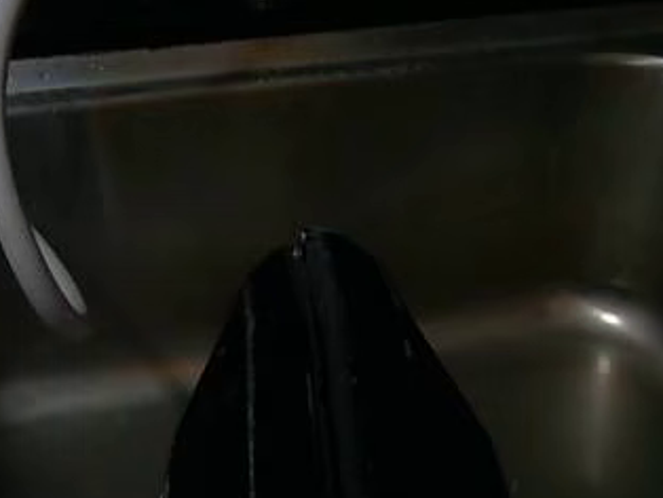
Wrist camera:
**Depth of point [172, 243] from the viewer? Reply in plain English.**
I'd estimate 479 millimetres.

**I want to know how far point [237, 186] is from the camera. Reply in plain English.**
It's 474 millimetres away.

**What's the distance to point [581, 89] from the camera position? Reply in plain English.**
507 millimetres from the camera.

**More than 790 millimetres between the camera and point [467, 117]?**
No

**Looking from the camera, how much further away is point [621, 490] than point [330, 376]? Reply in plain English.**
by 410 millimetres

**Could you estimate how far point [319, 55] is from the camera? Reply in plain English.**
Roughly 464 millimetres from the viewpoint.

